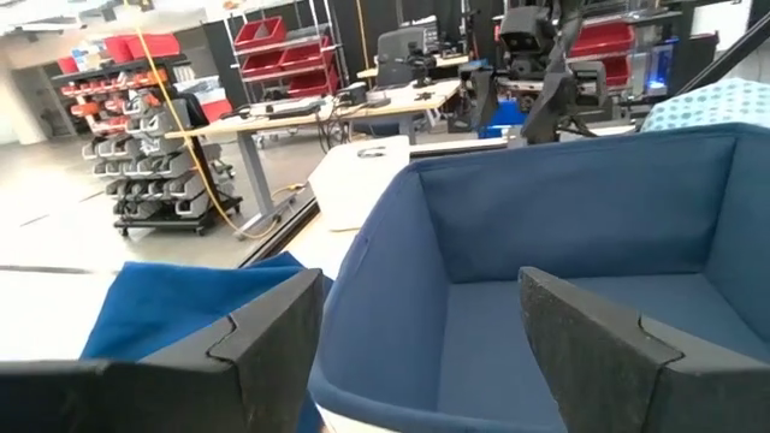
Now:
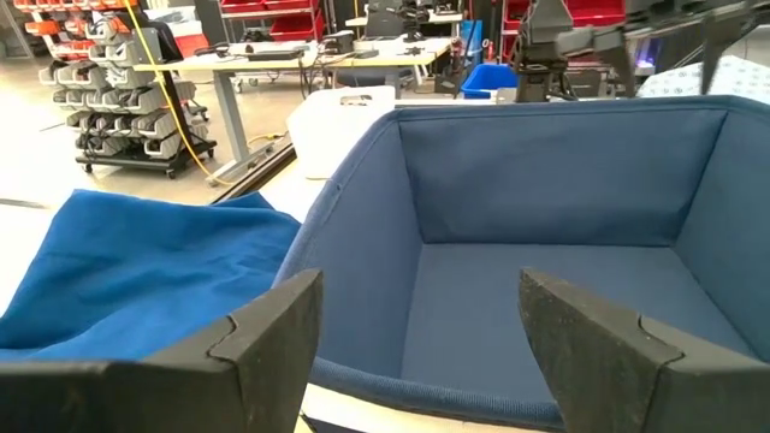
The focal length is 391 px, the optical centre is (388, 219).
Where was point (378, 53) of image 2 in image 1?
[390, 101]
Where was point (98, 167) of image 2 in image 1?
[133, 230]
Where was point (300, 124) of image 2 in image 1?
[323, 180]
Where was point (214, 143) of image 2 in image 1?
[240, 199]
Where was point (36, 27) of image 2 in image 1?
[80, 109]
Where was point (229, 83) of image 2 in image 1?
[251, 141]
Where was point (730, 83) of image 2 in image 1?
[738, 105]
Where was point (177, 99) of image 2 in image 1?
[204, 160]
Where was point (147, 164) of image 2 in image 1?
[178, 223]
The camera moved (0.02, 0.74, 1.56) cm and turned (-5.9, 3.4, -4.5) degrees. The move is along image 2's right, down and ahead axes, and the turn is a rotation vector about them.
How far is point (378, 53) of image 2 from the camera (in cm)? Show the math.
Match in image 1: (390, 101)
Lens distortion: small
With the camera's turn undone = (390, 101) rotated by (5.9, -3.4, 4.5) degrees = (378, 55)
Parallax in y = 55 - 53 = 2 px, too small to triangulate
Depth by eye: about 203.8 cm
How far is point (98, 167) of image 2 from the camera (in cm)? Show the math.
Match in image 1: (133, 230)
Lens distortion: small
With the camera's turn undone = (133, 230) rotated by (5.9, -3.4, 4.5) degrees = (99, 167)
Parallax in x = 99 - 98 = 1 px, too small to triangulate
Depth by eye: about 295.4 cm
